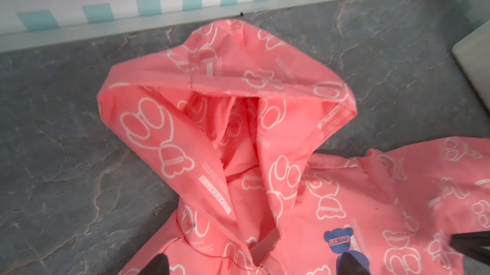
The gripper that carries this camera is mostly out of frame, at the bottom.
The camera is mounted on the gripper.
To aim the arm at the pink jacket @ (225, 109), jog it 3cm left and 1cm up.
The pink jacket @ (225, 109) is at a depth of 24cm.
